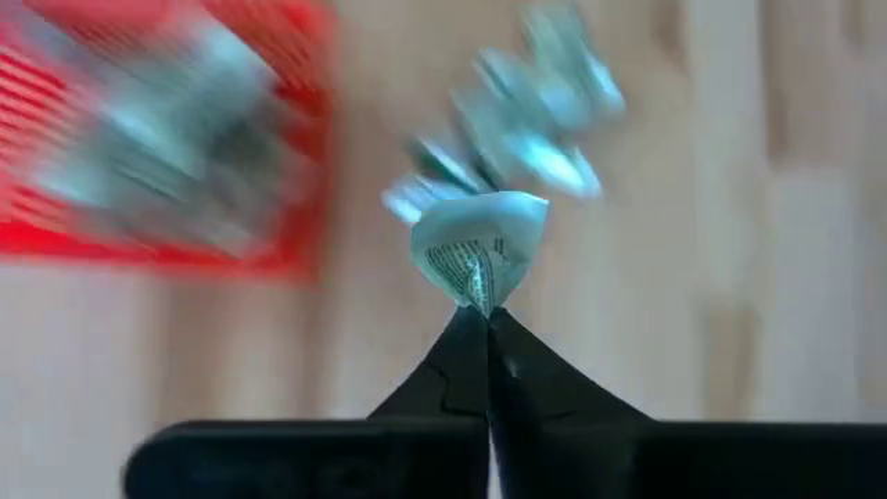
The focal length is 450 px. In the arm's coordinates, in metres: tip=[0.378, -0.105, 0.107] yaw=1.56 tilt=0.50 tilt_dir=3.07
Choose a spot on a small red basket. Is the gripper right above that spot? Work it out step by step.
Small red basket: pixel (32, 209)
Spot straight below the gripper: (462, 328)
Offset right in the picture ≈ -0.193 m
Offset up in the picture ≈ 0.053 m
Picture right, in the arm's axes = (cos(yaw), sin(yaw)) = (cos(1.56), sin(1.56)) = (0.011, 1.000)
Picture up, in the arm's axes = (-sin(yaw), cos(yaw)) = (-1.000, 0.011)
Move = offset right × picture right + offset up × picture up = -0.193 × (0.011, 1.000) + 0.053 × (-1.000, 0.011) = (-0.055, -0.192) m
Goal = tip + move = (0.378, -0.105) + (-0.055, -0.192) = (0.323, -0.297) m
Distance to move = √((-0.055)² + (-0.192)²) = 0.200 m
Lined up (within 0.02 m)? 0.200 ≥ 0.02, so no
